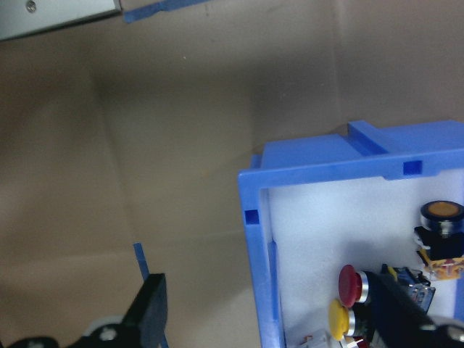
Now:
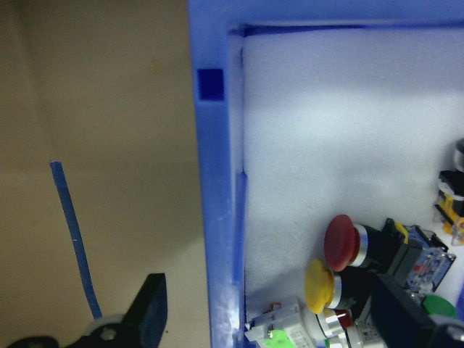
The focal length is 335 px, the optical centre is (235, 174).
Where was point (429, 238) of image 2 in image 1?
[416, 276]
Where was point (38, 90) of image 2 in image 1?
[125, 195]
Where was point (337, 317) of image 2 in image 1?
[356, 342]
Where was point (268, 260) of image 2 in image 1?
[299, 303]
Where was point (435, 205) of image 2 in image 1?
[416, 251]
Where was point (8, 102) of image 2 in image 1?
[105, 205]
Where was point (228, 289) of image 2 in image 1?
[270, 325]
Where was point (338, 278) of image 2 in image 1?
[352, 311]
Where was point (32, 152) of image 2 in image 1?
[121, 237]
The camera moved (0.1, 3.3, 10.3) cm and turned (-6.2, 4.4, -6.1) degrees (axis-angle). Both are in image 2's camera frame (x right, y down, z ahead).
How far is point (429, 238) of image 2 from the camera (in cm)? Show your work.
Same point in image 1: (416, 276)
Lens distortion: small
With the camera's turn undone = (416, 276) rotated by (6.2, -4.4, 6.1) degrees = (370, 251)
Disparity in x = 370 - 429 = -59 px
Pixels from centre = 370 - 235 = 135 px
Depth = (focal length · move right - pixels from centre · move ahead) / disparity = (335 · 0.1 - 135 · 10.3) / (-59) = (33.5 - 1390.5) / (-59) = -1357 / (-59) = 23.0 cm
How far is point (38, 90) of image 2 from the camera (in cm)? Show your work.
Same point in image 1: (125, 195)
Lens distortion: small
With the camera's turn undone = (125, 195) rotated by (6.2, -4.4, 6.1) degrees = (96, 145)
Disparity in x = 96 - 38 = 58 px
Pixels from centre = 96 - 235 = -139 px
Depth = (focal length · move right - pixels from centre · move ahead) / disparity = (335 · 0.1 - (-139) · 10.3) / 58 = (33.5 - (-1431.7)) / 58 = 1465.2 / 58 = 25.3 cm
